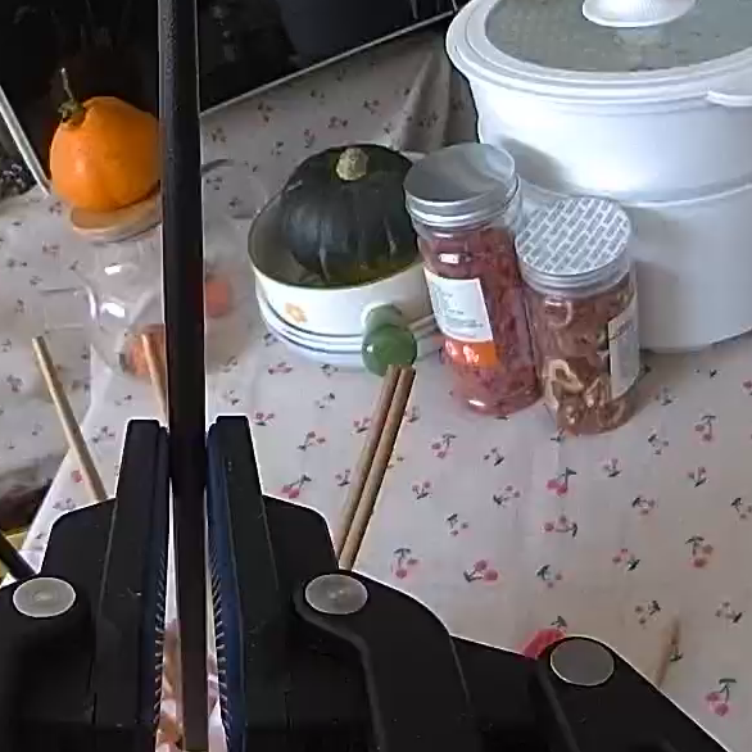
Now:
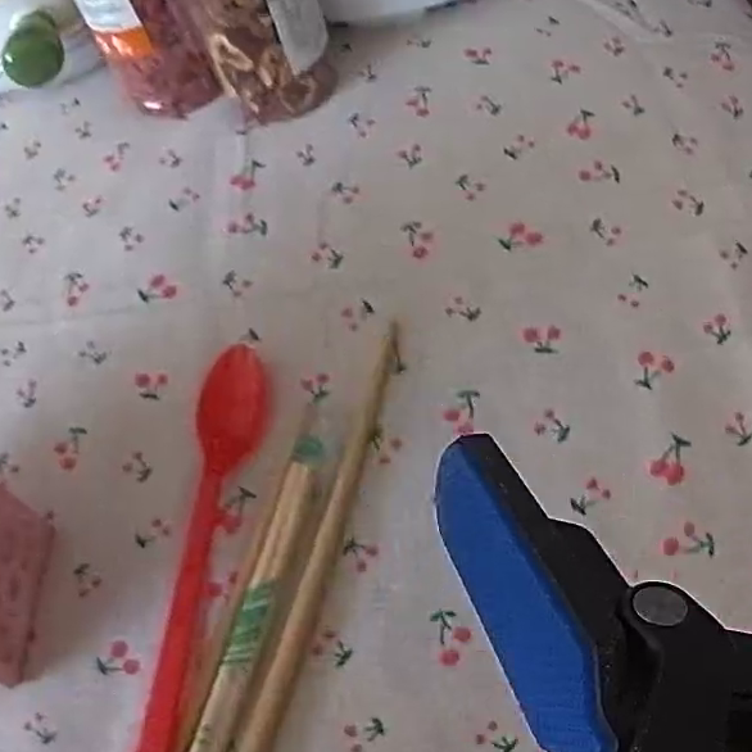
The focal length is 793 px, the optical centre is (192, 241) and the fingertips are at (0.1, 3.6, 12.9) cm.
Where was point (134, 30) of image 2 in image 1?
[485, 343]
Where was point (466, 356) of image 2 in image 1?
[728, 650]
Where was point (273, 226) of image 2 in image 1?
[583, 529]
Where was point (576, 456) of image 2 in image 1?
out of view
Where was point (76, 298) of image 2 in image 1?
[404, 571]
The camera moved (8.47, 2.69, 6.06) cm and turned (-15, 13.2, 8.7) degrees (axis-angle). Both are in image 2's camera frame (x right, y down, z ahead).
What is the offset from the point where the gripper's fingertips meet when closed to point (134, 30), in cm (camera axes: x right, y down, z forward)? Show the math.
Same point in image 1: (485, 343)
Lens distortion: too large to triangulate
Depth by eye ≈ 35.6 cm
Right of the camera ≈ -2.7 cm
Down from the camera ≈ -9.8 cm
From the fingertips = (right, down, depth) − fingertips = (-2.7, -9.8, 35.6) − (0.1, 3.6, 12.9) = (-2.8, -13.4, 22.7) cm
Between the fingers? no
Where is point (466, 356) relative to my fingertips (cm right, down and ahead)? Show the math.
Same point in image 1: (728, 650)
Lens distortion: too large to triangulate
Depth by eye ≈ 27.0 cm
Right of the camera ≈ 9.8 cm
Down from the camera ≈ 4.1 cm
From the fingertips = (right, down, depth) − fingertips = (9.8, 4.1, 27.0) − (0.1, 3.6, 12.9) = (9.7, 0.5, 14.1) cm
Between the fingers? no
